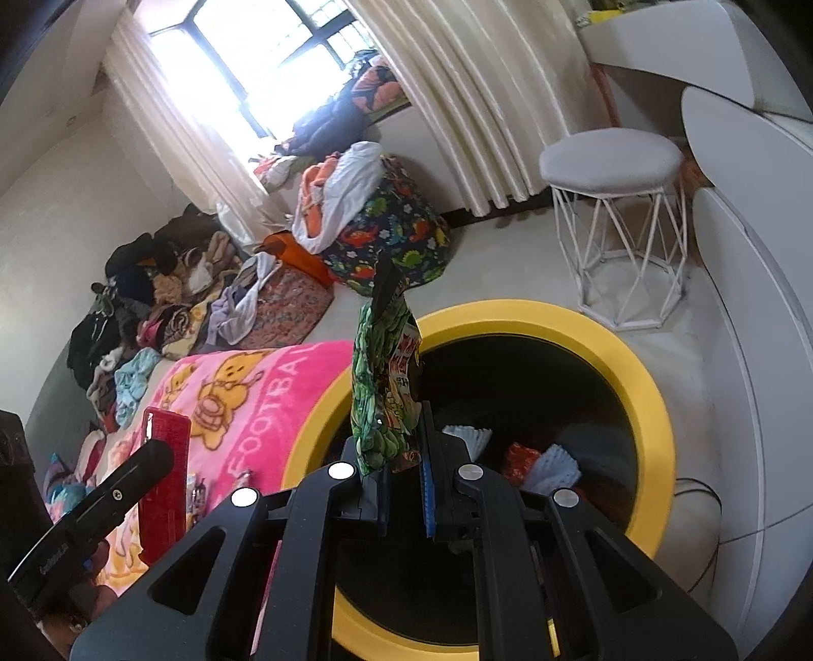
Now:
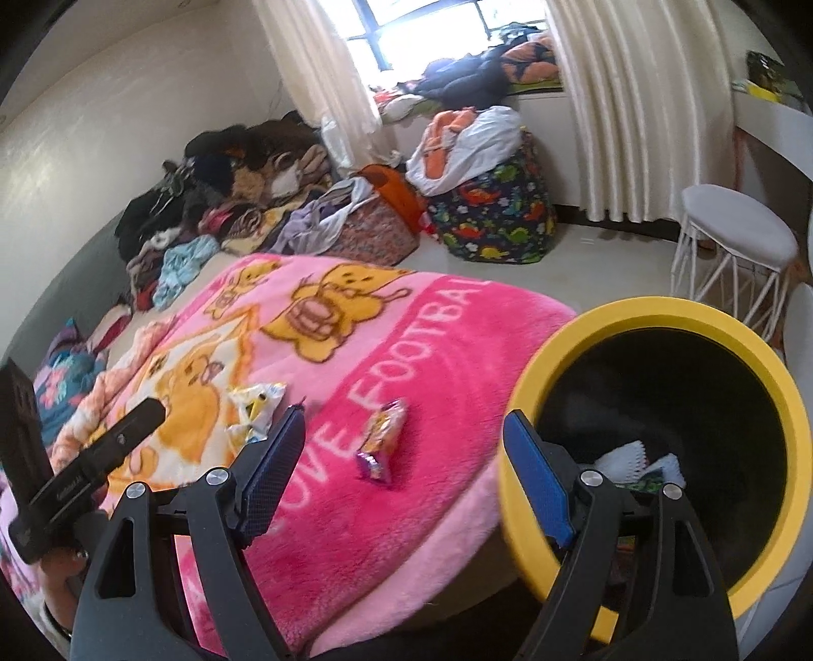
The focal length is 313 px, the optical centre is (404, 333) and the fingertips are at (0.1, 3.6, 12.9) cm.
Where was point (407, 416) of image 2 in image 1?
[250, 479]
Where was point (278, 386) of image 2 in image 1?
[192, 474]
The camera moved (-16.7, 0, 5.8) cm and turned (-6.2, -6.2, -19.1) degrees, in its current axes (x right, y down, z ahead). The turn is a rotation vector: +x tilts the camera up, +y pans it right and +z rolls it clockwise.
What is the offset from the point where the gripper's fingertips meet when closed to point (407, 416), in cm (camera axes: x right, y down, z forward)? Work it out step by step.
Match in image 1: (250, 479)
Lens distortion: too large to triangulate
Depth ≈ 25.3 cm
Right of the camera ≈ 0.2 cm
Down from the camera ≈ 6.9 cm
Offset = (right, down, depth) - fingertips = (0.2, 6.9, 25.3) - (0.1, 3.6, 12.9) = (0.1, 3.3, 12.4) cm
Between the fingers? no
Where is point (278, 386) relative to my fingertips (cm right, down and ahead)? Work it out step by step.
Match in image 1: (192, 474)
Lens distortion: too large to triangulate
Depth ≈ 32.1 cm
Right of the camera ≈ -13.9 cm
Down from the camera ≈ 5.8 cm
Offset = (right, down, depth) - fingertips = (-13.9, 5.8, 32.1) - (0.1, 3.6, 12.9) = (-14.0, 2.2, 19.2) cm
Between the fingers? no
